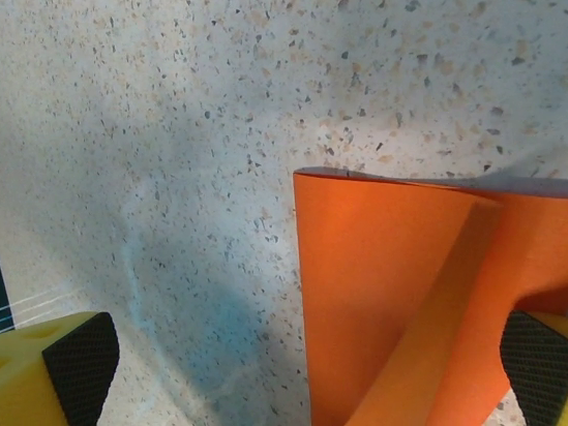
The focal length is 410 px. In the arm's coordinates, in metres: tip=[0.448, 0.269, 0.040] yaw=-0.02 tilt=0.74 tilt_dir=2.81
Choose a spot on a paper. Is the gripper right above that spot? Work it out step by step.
Paper: at (417, 292)
Going straight down, the gripper lands at: (377, 284)
Offset right in the picture ≈ 0.012 m
Offset up in the picture ≈ 0.001 m
Picture right, in the arm's axes = (cos(yaw), sin(yaw)) = (cos(-0.02), sin(-0.02)) = (1.000, -0.020)
Picture up, in the arm's axes = (-sin(yaw), cos(yaw)) = (0.020, 1.000)
Move = offset right × picture right + offset up × picture up = 0.012 × (1.000, -0.020) + 0.001 × (0.020, 1.000) = (0.012, 0.001) m
New position = tip + move = (0.448, 0.269) + (0.012, 0.001) = (0.460, 0.270) m
Length of the move = √(0.012² + 0.001²) = 0.012 m
Lined up (within 0.02 m)? 0.012 < 0.02, so yes
